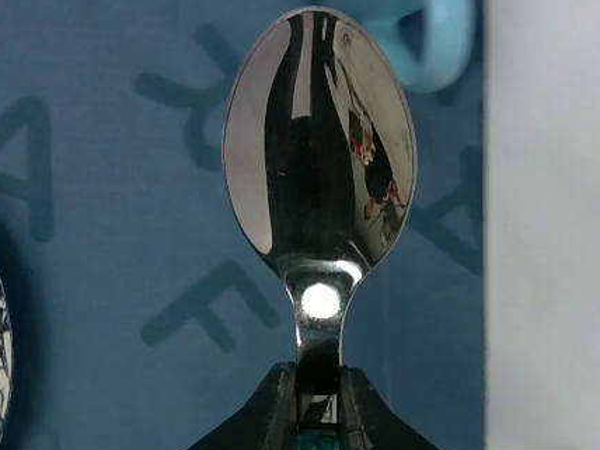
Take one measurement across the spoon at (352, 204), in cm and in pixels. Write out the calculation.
Real size ≈ 4.0 cm
Edges: (247, 238), (414, 185)
Apparent size = sqrt((414 - 247)^2 + (238 - 185)^2) = 175 px
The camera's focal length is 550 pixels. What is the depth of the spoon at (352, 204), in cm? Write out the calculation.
Distance = focal length * real size / apparent size = 550 * 4.0 / 175 = 12.6 cm
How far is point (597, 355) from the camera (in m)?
0.279
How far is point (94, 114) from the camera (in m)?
0.238
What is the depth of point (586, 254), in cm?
27.4
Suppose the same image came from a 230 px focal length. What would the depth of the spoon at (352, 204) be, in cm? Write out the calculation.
Distance = focal length * real size / apparent size = 230 * 4.0 / 175 = 5.3 cm
